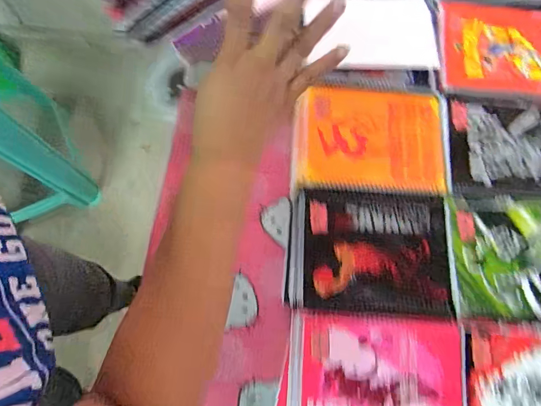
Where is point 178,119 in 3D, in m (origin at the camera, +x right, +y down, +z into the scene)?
(-0.331, -0.297, 1.359)

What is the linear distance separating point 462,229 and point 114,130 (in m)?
1.202

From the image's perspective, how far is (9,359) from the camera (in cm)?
22.7

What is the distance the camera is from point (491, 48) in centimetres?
61.5

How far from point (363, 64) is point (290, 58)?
297 mm

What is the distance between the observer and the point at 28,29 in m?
1.377

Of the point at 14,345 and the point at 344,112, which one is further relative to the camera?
the point at 344,112

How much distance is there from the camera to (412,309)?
504mm

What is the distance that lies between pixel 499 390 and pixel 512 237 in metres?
0.198

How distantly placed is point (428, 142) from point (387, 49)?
159 millimetres

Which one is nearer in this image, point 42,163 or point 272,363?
point 272,363

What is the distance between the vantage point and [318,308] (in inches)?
19.63

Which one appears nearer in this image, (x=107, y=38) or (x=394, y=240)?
(x=394, y=240)

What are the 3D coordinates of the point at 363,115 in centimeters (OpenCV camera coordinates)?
(13.7, -12.8, 56.8)

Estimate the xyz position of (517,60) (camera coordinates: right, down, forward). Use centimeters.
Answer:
(38.6, -22.4, 61.3)

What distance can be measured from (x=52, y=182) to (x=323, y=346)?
3.203 ft

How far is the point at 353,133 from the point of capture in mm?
564

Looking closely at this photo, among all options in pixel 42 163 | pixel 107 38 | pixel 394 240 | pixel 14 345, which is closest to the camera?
pixel 14 345

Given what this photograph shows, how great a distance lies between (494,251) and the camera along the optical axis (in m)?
0.526

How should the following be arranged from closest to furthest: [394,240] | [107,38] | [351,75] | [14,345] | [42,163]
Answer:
[14,345] < [394,240] < [351,75] < [42,163] < [107,38]

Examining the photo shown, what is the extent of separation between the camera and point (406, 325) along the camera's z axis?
496mm

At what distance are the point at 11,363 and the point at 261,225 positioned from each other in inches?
16.14

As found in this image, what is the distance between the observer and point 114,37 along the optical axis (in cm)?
133.1
